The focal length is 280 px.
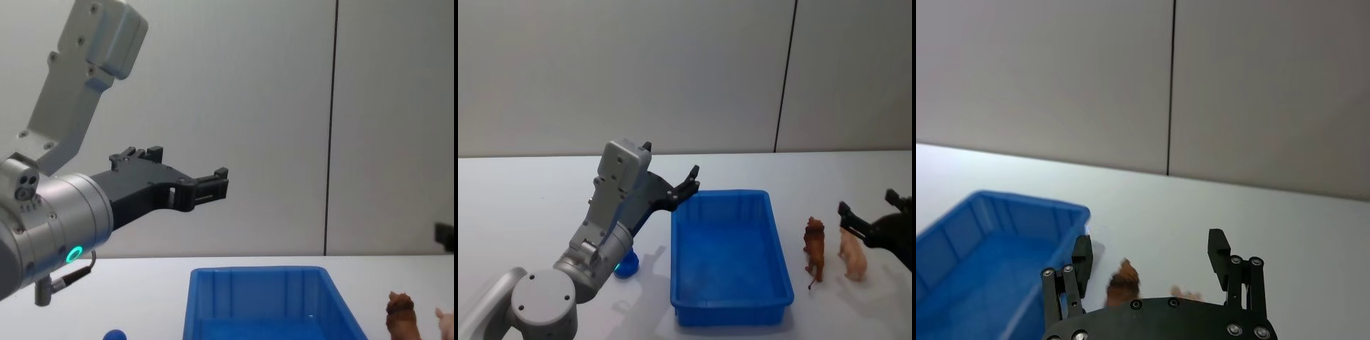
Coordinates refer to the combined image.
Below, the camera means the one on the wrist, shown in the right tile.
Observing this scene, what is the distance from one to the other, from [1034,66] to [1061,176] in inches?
8.46

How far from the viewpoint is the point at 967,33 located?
1.697ft

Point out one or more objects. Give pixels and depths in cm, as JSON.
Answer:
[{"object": "brown doll", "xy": [1122, 286], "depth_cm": 27.5}]

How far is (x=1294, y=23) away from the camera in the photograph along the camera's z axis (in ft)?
1.25

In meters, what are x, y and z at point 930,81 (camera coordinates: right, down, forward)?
(-0.447, -0.189, 0.587)

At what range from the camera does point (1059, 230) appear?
1.263ft

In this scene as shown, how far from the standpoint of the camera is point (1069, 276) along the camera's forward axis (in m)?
0.14

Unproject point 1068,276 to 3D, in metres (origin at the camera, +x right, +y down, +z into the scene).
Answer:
(-0.038, 0.054, 0.143)

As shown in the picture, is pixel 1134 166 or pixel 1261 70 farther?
pixel 1134 166

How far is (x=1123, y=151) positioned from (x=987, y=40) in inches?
12.85

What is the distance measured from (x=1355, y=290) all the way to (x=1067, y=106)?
1.736 feet

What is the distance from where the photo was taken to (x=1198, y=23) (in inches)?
16.37

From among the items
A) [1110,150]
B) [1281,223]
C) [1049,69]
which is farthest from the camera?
[1110,150]

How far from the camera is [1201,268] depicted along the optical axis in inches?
14.47

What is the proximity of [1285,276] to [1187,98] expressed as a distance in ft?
1.00

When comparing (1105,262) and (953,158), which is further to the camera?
(953,158)

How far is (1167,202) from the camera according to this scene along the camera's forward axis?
0.49 meters

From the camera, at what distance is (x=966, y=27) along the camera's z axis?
0.51m
